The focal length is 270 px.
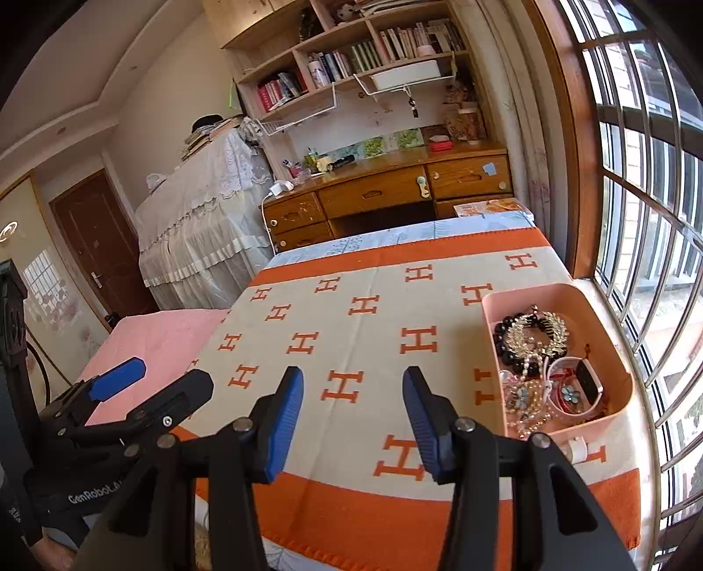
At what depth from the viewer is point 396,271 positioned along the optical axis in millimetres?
466

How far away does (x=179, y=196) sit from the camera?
1.46m

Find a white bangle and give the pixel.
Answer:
[571, 387]

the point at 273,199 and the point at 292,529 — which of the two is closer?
the point at 292,529

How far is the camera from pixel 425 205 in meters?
1.06

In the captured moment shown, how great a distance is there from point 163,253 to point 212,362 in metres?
1.71

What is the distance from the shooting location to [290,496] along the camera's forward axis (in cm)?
21.1

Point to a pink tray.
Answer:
(615, 365)

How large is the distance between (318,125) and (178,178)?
40.79 inches

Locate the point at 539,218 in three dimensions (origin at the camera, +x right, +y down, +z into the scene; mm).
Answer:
(764, -341, 864)

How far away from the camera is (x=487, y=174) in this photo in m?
0.86

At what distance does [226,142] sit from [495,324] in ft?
5.15

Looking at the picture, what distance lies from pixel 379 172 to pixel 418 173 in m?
0.16

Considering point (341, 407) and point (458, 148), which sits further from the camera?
point (458, 148)

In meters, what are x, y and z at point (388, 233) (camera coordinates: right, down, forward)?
(0.084, -0.161, 0.611)

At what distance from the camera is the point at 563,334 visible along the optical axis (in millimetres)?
218

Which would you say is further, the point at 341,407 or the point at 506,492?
the point at 341,407

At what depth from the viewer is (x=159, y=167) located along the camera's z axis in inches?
68.13

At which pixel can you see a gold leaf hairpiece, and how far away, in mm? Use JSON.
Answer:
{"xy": [536, 336], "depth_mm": 253}

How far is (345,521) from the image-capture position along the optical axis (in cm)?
17.8

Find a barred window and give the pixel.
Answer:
(650, 220)
